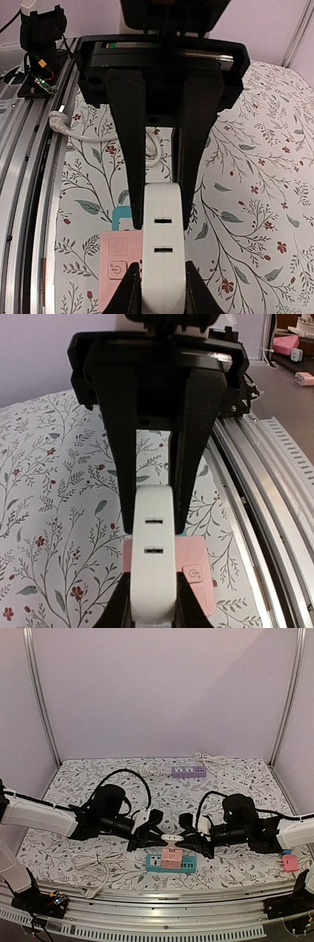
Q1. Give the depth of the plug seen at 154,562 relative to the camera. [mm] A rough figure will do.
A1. Approximately 77 mm

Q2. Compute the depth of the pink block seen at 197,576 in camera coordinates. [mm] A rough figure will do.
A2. Approximately 131 mm

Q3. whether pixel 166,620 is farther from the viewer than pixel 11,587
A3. No

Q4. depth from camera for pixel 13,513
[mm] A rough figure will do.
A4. Approximately 283 mm

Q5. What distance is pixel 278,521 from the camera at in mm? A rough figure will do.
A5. Approximately 248 mm

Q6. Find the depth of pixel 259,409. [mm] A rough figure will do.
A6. Approximately 413 mm

